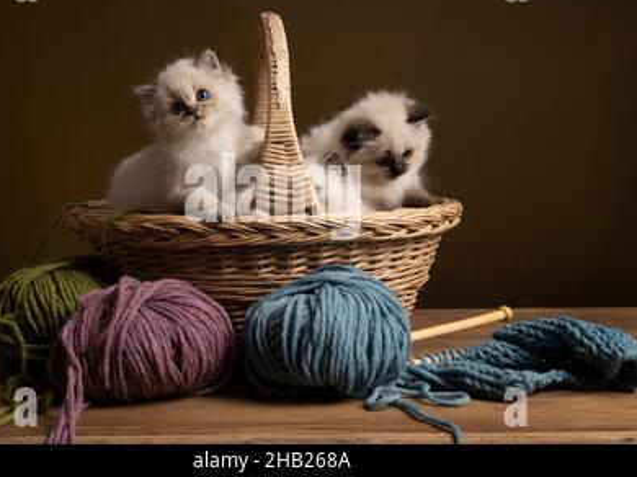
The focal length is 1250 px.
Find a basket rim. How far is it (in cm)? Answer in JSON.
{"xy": [258, 227], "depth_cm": 114.7}
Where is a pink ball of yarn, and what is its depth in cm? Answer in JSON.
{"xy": [139, 347], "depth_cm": 106.4}
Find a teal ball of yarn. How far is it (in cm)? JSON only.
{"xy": [327, 335], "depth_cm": 106.0}
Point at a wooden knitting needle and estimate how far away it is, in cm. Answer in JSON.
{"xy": [463, 324], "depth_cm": 128.7}
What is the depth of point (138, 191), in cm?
131.8
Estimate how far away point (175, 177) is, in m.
1.266
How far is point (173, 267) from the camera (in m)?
1.185
